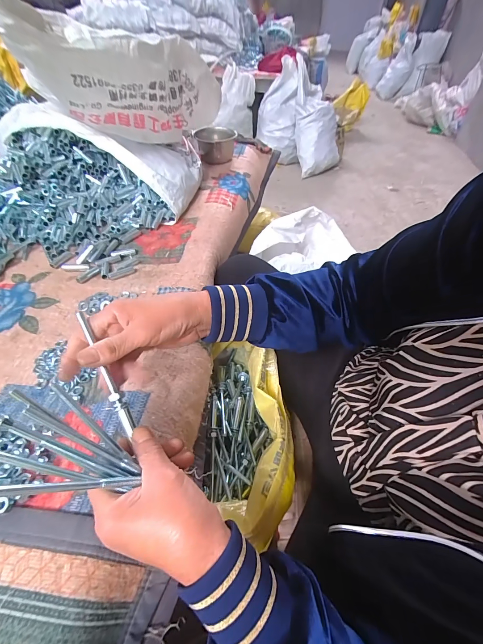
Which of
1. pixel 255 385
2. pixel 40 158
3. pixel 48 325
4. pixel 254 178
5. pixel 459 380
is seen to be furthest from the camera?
pixel 254 178

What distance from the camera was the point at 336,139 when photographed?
230.5 centimetres

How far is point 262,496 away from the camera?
11.56 inches

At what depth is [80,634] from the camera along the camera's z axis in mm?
209

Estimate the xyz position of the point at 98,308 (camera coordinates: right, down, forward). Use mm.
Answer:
(-221, -19, 460)

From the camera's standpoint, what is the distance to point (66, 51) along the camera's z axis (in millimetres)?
429

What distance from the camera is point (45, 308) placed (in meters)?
0.464

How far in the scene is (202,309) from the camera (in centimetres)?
29.6

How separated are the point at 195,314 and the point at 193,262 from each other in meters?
0.251

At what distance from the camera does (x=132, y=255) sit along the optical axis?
1.828 feet

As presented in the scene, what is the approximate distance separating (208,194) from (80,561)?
2.287 ft

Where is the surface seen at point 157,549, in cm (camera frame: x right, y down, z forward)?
(-5.6, 15.5, 19.0)

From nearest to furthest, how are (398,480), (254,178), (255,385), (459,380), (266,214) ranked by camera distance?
(459,380) < (398,480) < (255,385) < (254,178) < (266,214)

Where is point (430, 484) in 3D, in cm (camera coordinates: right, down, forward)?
(14.2, 12.2, 20.3)

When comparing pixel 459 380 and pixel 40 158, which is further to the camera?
pixel 40 158

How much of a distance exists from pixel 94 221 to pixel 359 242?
51.22 inches

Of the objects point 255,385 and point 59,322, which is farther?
point 59,322

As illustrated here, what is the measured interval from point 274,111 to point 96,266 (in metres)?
2.135

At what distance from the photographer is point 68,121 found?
58.8 cm

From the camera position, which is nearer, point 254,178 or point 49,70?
point 49,70

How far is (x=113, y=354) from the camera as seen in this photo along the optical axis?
261 mm

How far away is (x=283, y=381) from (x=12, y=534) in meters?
0.382

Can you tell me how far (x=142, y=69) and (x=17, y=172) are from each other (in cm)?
33.0
